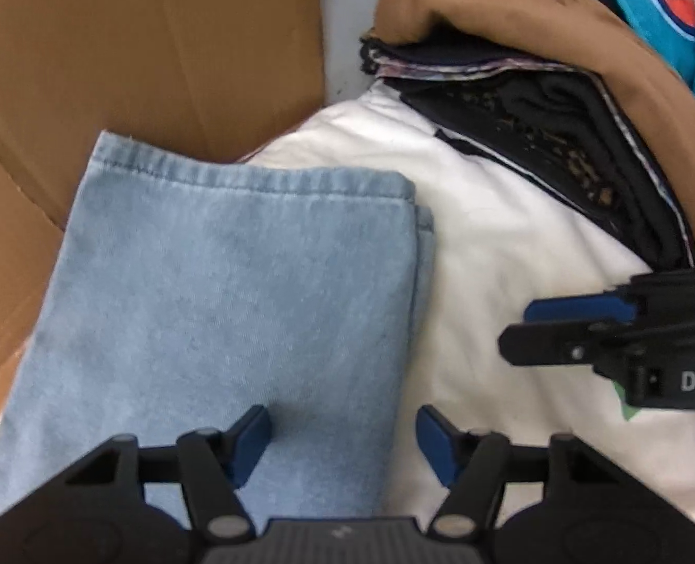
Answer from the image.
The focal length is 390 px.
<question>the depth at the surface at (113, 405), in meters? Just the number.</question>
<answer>0.15</answer>
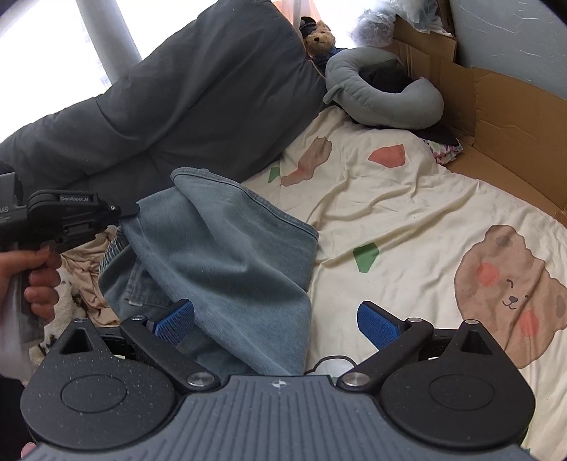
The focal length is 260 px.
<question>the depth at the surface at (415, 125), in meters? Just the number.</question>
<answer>0.48</answer>
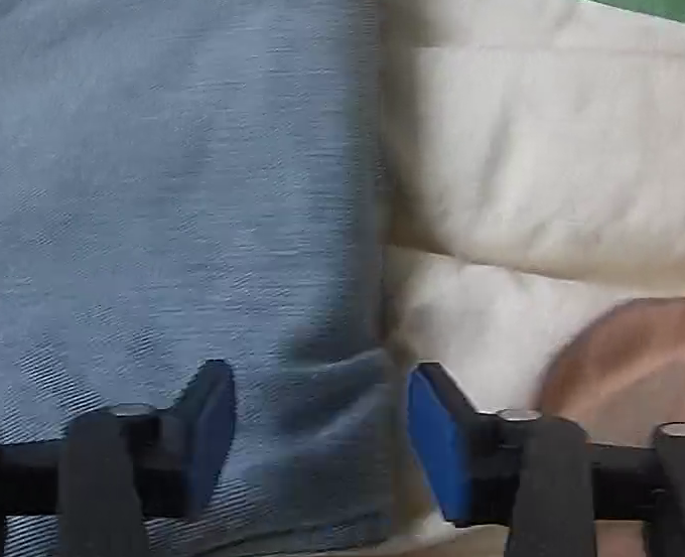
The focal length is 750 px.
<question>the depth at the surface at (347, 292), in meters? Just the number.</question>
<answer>0.19</answer>
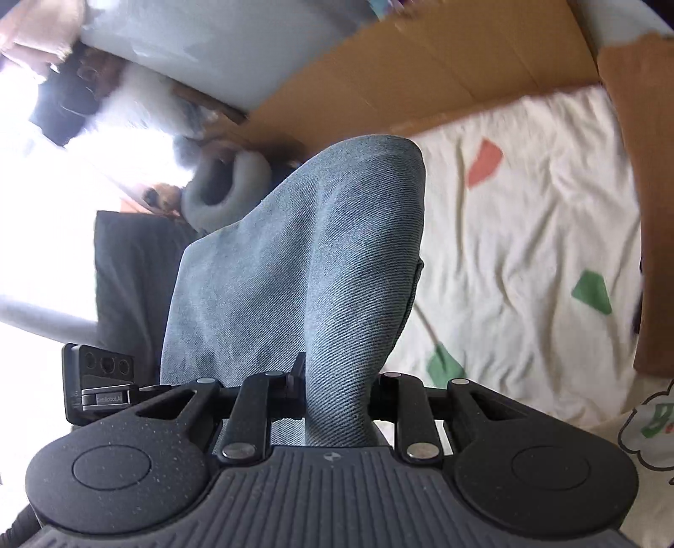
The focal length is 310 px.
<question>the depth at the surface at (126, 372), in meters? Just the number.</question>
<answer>0.27</answer>
